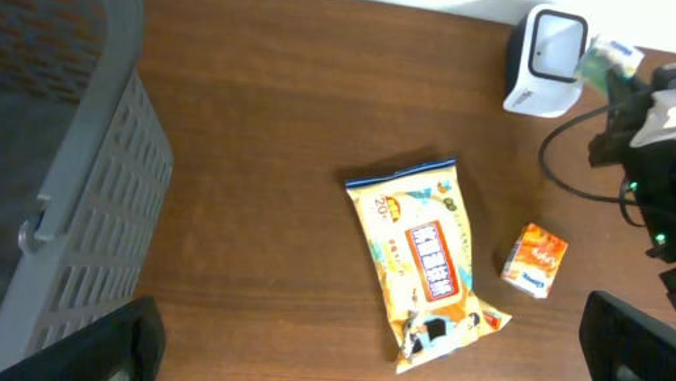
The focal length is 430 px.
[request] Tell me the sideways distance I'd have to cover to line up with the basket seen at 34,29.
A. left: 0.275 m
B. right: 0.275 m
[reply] A
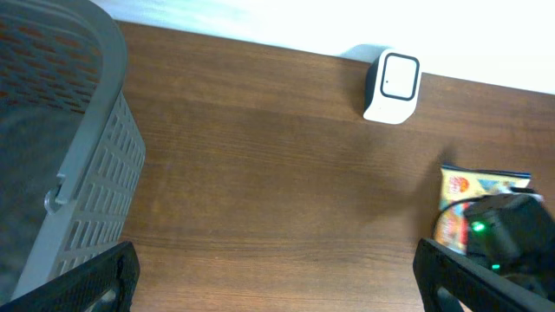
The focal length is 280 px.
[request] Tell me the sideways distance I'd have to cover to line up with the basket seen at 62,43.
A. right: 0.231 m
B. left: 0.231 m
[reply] B
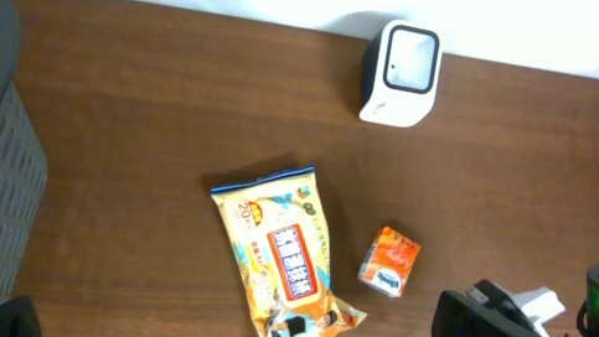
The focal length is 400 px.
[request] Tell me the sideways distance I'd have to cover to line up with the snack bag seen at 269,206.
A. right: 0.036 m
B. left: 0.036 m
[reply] A
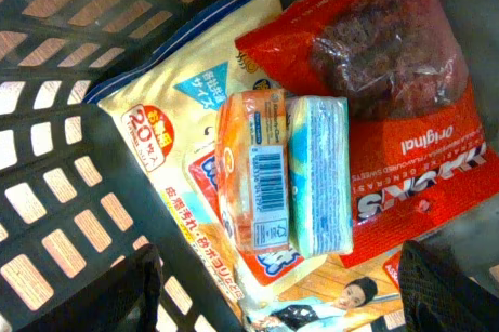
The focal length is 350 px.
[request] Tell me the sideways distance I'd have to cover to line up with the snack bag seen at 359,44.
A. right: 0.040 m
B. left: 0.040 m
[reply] A
